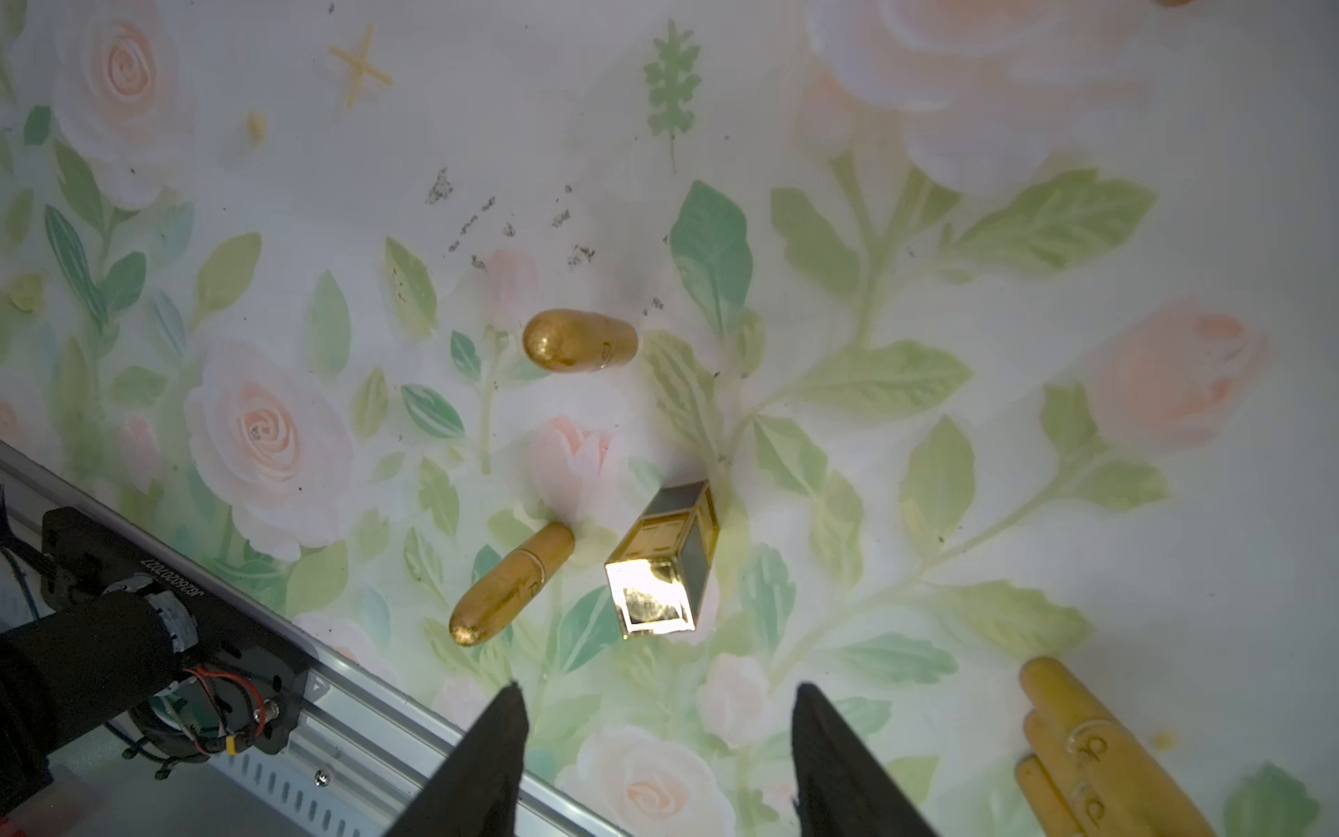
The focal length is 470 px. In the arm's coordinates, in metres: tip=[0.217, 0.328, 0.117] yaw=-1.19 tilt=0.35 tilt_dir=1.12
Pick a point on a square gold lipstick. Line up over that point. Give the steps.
Square gold lipstick: at (663, 558)
Spot straight below the gripper: (694, 597)
Error right in the image ≈ -0.009 m
Error up in the image ≈ 0.010 m
Image right, in the arm's axes = (cos(yaw), sin(yaw)) = (cos(-1.19), sin(-1.19)) = (0.372, -0.928)
Image up, in the arm's axes = (-sin(yaw), cos(yaw)) = (0.928, 0.372)
Move = error right * image right + error up * image up = -0.009 * (0.372, -0.928) + 0.010 * (0.928, 0.372) = (0.006, 0.012) m
Target = tip + move = (0.217, 0.328) + (0.006, 0.012) = (0.223, 0.340) m
Distance to move = sqrt(0.006^2 + 0.012^2) = 0.013 m
Lined up before moving (within 0.02 m)? 0.013 < 0.02, so yes
